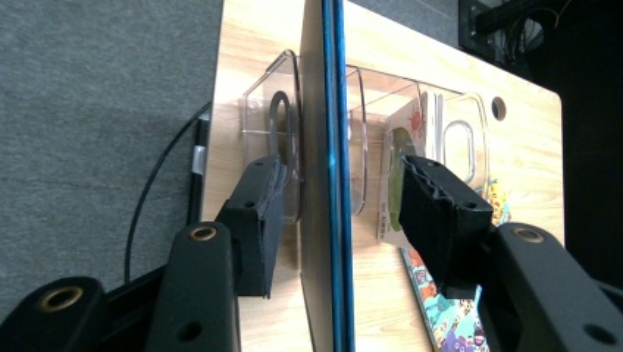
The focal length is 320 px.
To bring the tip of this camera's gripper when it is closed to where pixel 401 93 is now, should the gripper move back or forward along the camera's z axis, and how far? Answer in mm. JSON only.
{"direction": "forward", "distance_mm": 252}

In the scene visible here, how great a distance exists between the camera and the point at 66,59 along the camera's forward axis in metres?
0.842

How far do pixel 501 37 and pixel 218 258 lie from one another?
84.62 inches

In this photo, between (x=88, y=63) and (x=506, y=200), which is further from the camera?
(x=88, y=63)

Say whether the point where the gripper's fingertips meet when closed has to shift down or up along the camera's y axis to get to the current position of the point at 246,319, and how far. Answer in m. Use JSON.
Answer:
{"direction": "down", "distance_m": 0.159}

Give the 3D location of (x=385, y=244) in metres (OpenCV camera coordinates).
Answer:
(0.112, 0.102, 0.470)

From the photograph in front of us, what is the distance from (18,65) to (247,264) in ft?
3.468

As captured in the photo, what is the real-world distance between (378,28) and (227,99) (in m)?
0.276

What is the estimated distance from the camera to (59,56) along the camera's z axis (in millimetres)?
835

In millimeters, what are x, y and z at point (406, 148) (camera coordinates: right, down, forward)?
(119, -33, 394)

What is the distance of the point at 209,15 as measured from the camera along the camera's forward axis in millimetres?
1037

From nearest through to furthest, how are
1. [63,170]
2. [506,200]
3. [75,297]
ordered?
[75,297] < [506,200] < [63,170]

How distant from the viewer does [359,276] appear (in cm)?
44.3

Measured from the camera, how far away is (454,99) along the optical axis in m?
0.392

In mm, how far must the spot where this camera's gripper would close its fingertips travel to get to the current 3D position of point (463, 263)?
46

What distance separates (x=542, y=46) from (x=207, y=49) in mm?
1526

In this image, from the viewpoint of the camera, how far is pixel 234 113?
0.374 meters

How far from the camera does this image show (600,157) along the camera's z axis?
1.198 metres

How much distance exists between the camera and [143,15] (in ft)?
3.082

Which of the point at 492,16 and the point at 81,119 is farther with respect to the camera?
the point at 492,16

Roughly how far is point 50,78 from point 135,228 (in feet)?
1.472

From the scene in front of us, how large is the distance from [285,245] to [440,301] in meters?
0.271

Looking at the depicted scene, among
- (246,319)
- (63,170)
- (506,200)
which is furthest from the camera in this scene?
(63,170)

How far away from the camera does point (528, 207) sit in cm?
65.8

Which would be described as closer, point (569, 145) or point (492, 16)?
point (569, 145)

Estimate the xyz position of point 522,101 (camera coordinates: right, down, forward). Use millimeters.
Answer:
(454, -157, 675)

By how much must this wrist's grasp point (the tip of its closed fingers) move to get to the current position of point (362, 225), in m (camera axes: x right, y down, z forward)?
(0.063, 0.064, 0.339)
